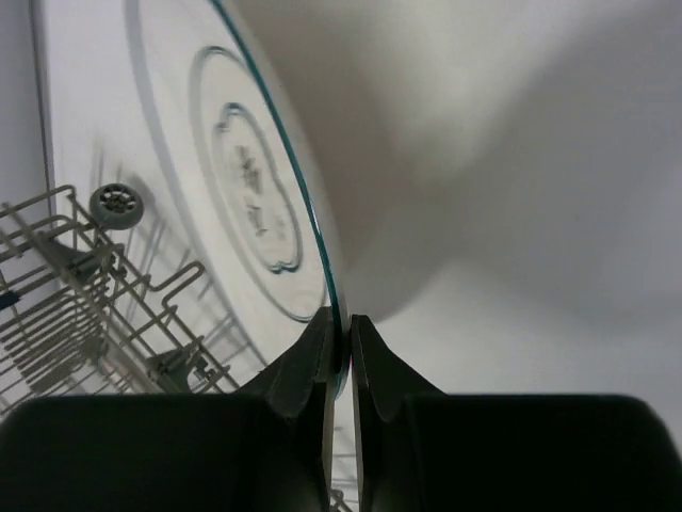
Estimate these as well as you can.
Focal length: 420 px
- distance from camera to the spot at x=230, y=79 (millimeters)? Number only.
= 197
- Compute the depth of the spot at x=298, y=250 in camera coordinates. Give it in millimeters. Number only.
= 216
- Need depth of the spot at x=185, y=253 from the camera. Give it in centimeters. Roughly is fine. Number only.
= 33
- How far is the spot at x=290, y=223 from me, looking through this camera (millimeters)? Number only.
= 212
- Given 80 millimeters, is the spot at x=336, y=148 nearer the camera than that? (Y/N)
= N
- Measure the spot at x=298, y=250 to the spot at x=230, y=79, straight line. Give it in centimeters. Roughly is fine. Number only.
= 9
